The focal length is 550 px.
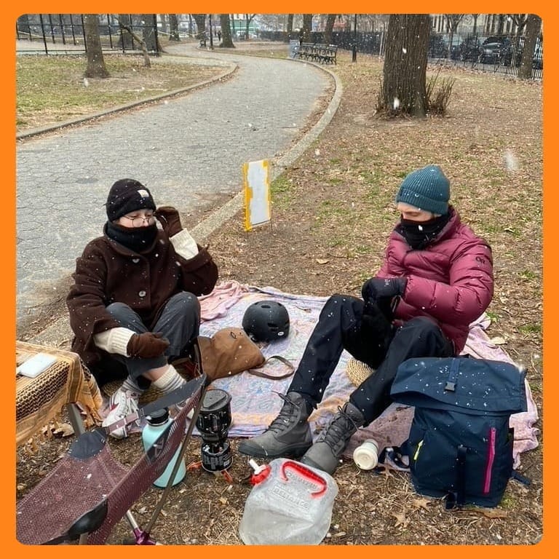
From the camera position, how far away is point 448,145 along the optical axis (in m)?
9.22

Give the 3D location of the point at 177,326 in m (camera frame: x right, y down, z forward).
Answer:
(-0.56, 0.26, 3.03)

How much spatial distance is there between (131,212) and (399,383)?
1640 mm

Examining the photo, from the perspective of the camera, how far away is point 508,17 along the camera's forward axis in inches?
1388

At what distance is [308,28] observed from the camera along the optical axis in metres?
35.7

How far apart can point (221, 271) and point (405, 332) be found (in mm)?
2539

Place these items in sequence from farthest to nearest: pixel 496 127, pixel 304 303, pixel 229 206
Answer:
1. pixel 496 127
2. pixel 229 206
3. pixel 304 303

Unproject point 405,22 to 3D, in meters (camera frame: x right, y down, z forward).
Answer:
(2.41, -4.91, 10.47)

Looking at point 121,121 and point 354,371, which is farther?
point 121,121

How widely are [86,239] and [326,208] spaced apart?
2.64 m

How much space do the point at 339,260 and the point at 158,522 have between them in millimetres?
3090

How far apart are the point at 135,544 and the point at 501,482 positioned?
154 centimetres

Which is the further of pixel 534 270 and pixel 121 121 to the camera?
pixel 121 121

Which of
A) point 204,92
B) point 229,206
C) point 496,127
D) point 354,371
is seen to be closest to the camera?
point 354,371

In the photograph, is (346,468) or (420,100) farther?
(420,100)

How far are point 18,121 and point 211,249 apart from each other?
775 cm

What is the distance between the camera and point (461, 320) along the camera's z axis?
2.62 metres

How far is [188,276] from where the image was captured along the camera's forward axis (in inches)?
128

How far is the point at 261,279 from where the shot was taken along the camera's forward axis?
15.5 feet

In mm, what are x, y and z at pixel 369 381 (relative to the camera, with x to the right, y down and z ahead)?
(425, 480, 2594)

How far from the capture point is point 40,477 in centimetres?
264

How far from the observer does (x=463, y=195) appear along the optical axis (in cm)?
663

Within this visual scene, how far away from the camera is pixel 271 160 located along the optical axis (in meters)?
8.59
